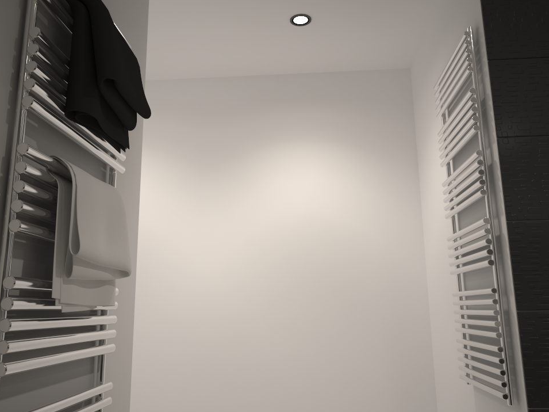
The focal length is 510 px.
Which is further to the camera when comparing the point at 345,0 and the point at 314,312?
the point at 314,312

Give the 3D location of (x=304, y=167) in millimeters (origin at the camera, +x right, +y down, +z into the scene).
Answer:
(173, -222, 2952)

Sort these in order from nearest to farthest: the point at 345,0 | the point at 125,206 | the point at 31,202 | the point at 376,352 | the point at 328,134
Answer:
the point at 31,202
the point at 125,206
the point at 345,0
the point at 376,352
the point at 328,134

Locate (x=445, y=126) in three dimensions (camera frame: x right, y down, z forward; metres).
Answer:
(0.71, -0.33, 2.12)

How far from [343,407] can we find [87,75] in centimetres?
223

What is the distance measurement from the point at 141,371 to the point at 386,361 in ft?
4.33

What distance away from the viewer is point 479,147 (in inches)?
73.4

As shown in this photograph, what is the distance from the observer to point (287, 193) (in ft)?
9.61

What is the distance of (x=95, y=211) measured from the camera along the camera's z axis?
1063 mm

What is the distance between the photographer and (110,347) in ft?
4.10

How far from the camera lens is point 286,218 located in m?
2.90

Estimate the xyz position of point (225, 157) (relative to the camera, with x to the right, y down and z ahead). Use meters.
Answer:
(-0.29, -0.29, 3.00)

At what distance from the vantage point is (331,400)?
269 cm

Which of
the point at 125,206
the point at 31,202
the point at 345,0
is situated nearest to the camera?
the point at 31,202

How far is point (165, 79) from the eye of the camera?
3117 mm

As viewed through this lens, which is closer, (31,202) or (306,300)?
(31,202)

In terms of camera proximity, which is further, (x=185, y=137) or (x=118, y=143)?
(x=185, y=137)

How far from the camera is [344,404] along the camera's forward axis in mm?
2685

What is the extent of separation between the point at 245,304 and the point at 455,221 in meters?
1.23

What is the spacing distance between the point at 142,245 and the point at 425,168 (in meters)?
1.64

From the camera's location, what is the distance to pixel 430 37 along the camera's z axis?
8.28 ft

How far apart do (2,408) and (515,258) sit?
4.72 feet

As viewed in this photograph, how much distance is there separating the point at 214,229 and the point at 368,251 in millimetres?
876
